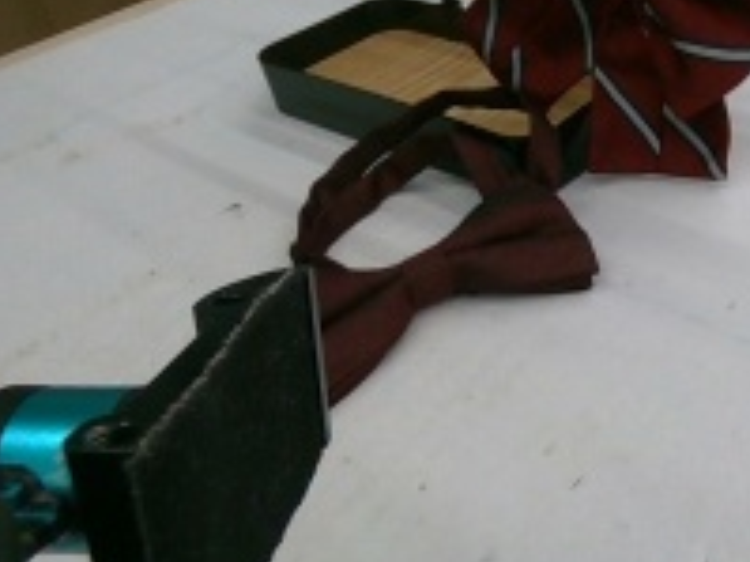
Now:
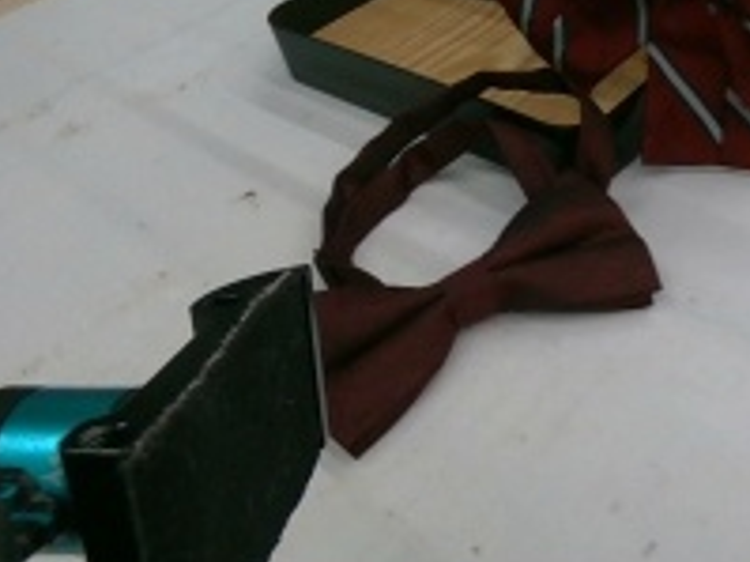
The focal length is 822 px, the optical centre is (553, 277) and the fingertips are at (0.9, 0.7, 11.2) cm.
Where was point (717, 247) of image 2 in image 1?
[653, 240]
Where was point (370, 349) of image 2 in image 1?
[335, 320]
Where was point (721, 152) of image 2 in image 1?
[659, 161]
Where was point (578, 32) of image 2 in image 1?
[533, 59]
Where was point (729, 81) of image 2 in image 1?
[664, 96]
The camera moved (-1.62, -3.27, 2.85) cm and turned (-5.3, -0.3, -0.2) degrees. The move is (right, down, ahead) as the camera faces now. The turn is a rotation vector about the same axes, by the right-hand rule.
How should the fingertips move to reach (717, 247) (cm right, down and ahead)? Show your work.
In image 1: (653, 240)
Lens distortion: small
Without the rotation = (653, 240) rotated by (5.3, 0.3, 0.2) degrees = (659, 164)
Parallax in y = 164 - 247 = -83 px
Pixels from centre = 164 - 277 = -113 px
Depth = (focal length * move down - pixels from centre * move ahead) / parallax = (822 * (-3.27) - (-113) * 2.85) / (-83) = (-2687.94 - (-322.05)) / (-83) = -2365.89 / (-83) = 28.5 cm
Right of the camera = (x - centre x) * depth / focal length = (717 - 553) * 28.5 / 822 = 5.7 cm
Down from the camera = (y - centre y) * depth / focal length = (247 - 277) * 28.5 / 822 = -1.0 cm
From the fingertips = (right, down, depth) - fingertips = (5.7, -1.0, 28.5) - (0.9, 0.7, 11.2) = (4.8, -1.7, 17.3) cm
Is that point where the fingertips would close? no
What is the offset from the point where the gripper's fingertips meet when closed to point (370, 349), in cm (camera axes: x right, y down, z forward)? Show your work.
In image 1: (335, 320)
Lens distortion: small
Without the rotation = (335, 320) rotated by (5.3, 0.3, 0.2) degrees = (340, 243)
Parallax in y = 243 - 349 = -106 px
Pixels from centre = 243 - 277 = -34 px
Depth = (focal length * move down - pixels from centre * move ahead) / parallax = (822 * (-3.27) - (-34) * 2.85) / (-106) = (-2687.94 - (-96.9)) / (-106) = -2591.04 / (-106) = 24.4 cm
Right of the camera = (x - centre x) * depth / focal length = (370 - 553) * 24.4 / 822 = -5.4 cm
Down from the camera = (y - centre y) * depth / focal length = (349 - 277) * 24.4 / 822 = 2.1 cm
From the fingertips = (right, down, depth) - fingertips = (-5.4, 2.1, 24.4) - (0.9, 0.7, 11.2) = (-6.3, 1.4, 13.2) cm
Is that point where the fingertips would close? no
